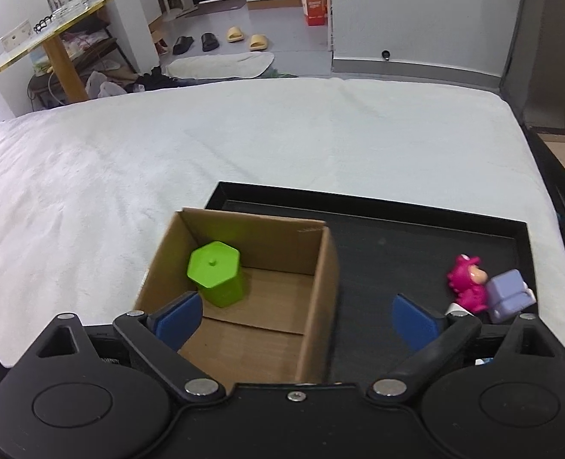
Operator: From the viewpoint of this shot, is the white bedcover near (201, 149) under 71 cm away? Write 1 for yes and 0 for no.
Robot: 1
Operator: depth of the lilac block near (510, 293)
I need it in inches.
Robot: approximately 10.1 in
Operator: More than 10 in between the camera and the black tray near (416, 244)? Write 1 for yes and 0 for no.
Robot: 1
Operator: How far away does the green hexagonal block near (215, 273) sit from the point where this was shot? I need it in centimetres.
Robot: approximately 29.6 cm
